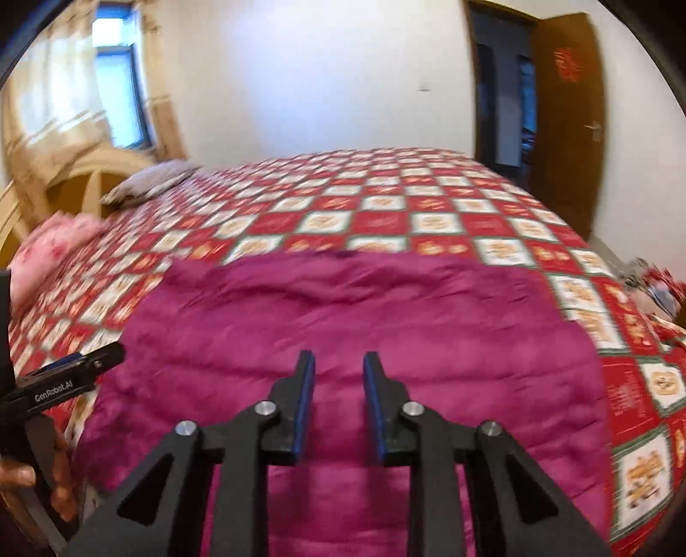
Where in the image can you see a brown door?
(565, 107)

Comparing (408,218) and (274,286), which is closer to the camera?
(274,286)

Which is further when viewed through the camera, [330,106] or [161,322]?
[330,106]

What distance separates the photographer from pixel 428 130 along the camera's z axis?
1764 millimetres

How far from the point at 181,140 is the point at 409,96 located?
183.0cm

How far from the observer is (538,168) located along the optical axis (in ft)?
5.86

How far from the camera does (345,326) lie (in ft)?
0.66

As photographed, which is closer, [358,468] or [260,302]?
[358,468]

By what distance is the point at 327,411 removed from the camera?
0.15m

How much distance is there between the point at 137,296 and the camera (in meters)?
0.35

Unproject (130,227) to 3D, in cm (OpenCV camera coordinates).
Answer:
(-73.5, -23.5, 71.7)

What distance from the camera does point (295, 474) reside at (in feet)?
0.39

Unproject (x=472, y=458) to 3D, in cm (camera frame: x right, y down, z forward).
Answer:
(4.2, 5.0, 6.0)

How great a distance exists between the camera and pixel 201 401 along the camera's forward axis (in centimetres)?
16.1

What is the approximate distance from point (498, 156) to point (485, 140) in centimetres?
33.7

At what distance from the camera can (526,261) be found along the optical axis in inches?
11.76

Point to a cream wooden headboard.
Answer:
(86, 171)

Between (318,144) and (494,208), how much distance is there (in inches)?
73.49

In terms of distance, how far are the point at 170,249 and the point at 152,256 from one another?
4.9 cm

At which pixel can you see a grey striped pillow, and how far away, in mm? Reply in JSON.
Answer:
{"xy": [150, 182], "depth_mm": 1094}
